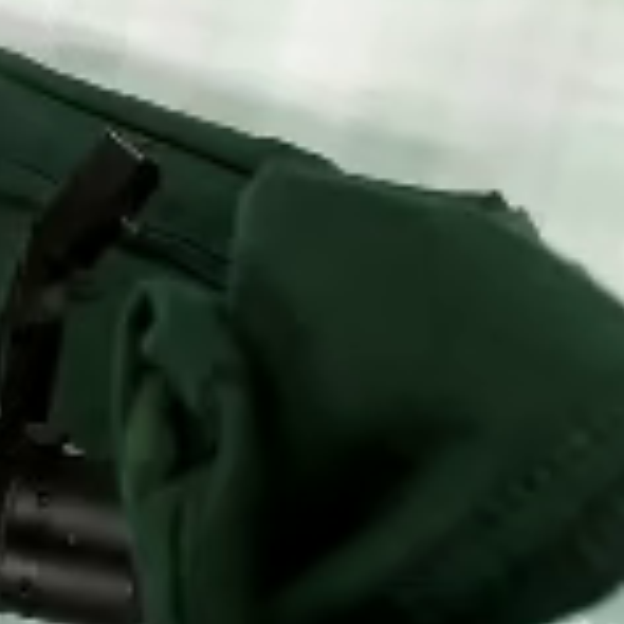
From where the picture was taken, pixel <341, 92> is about 499 mm away.
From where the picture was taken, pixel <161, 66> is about 536 mm away.
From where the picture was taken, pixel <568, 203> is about 457 mm away.
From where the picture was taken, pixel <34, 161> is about 535 mm away.
